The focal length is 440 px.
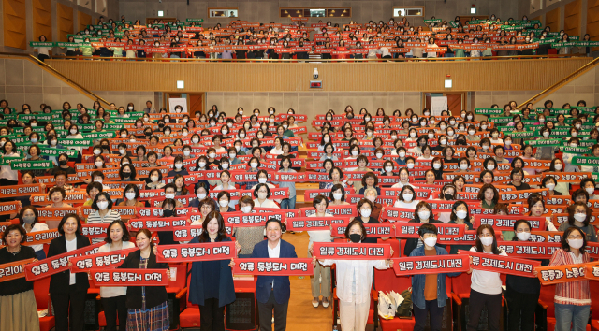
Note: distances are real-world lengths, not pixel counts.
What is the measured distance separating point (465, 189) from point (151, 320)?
5.70m

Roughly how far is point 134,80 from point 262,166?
11.5 metres

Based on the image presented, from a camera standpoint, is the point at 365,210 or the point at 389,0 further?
the point at 389,0

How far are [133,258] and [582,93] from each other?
60.7 ft

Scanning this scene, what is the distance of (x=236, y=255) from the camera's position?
5148mm

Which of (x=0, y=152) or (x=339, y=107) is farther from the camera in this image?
(x=339, y=107)

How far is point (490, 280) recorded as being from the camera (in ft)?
16.8

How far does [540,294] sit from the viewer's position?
19.0ft

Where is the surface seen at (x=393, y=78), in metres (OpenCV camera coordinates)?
(4.02, -3.74, 19.00)

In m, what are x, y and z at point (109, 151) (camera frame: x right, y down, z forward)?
(-4.66, -0.36, 10.89)

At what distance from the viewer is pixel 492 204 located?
705cm

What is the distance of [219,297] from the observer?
5.20 m

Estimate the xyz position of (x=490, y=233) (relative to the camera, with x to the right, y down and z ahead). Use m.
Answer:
(2.25, 0.80, 5.23)

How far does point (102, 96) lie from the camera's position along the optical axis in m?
19.0

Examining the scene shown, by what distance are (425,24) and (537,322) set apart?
22.8 meters

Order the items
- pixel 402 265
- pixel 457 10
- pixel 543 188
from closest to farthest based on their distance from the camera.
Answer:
pixel 402 265 → pixel 543 188 → pixel 457 10

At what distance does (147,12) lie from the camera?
26.0 meters

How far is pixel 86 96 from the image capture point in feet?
58.9

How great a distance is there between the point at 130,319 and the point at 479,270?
4029 mm

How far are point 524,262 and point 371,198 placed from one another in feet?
8.46

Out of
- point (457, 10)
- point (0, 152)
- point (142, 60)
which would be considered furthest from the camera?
point (457, 10)

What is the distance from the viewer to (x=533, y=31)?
19781 millimetres

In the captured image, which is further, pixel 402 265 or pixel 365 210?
pixel 365 210
